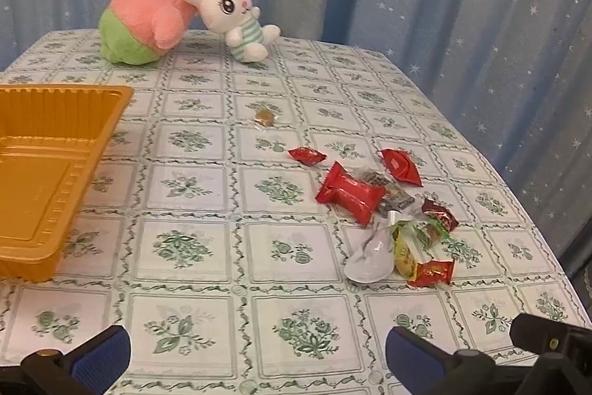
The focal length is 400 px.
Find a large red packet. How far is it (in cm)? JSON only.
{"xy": [349, 191], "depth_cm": 40.9}
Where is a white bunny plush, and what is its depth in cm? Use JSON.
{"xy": [234, 19], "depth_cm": 60.5}
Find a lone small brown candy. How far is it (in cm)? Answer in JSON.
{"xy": [265, 116], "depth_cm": 52.1}
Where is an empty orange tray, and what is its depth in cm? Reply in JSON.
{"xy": [0, 184], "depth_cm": 37.8}
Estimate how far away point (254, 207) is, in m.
0.410
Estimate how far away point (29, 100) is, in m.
0.416
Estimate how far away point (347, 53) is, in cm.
81.0
